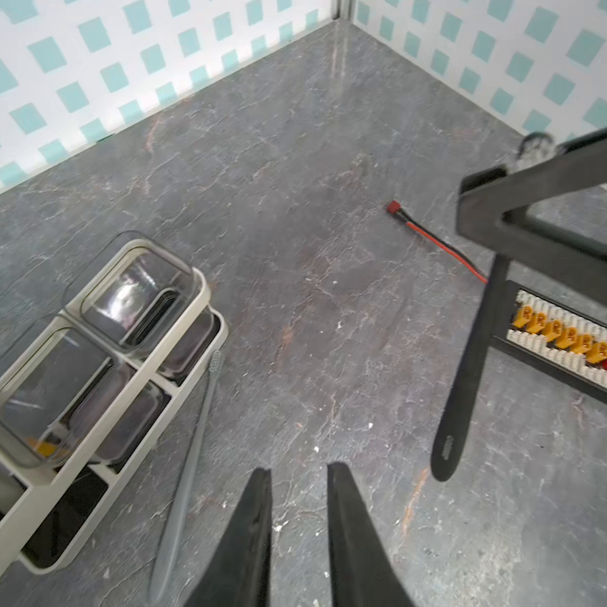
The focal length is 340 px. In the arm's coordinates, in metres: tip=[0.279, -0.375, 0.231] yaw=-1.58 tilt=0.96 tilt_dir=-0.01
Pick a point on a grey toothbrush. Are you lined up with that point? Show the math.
Grey toothbrush: pixel (166, 557)
Where the gripper would land if lowered straight down: (300, 488)
Gap right in the picture ≈ -0.105 m
Gap up in the picture ≈ -0.044 m
Picture right, in the arm's axes = (cos(yaw), sin(yaw)) = (cos(-1.58), sin(-1.58)) = (-0.009, -1.000)
Picture up, in the arm's axes = (-sin(yaw), cos(yaw)) = (1.000, -0.009)
Move = gap right × picture right + gap up × picture up = -0.105 × (-0.009, -1.000) + (-0.044) × (1.000, -0.009) = (-0.043, 0.105) m
Target = tip + move = (0.279, -0.375) + (-0.043, 0.105) = (0.236, -0.270) m
Length of the move = √((-0.043)² + 0.105²) = 0.113 m
Lined up (within 0.02 m)? 0.113 ≥ 0.02, so no
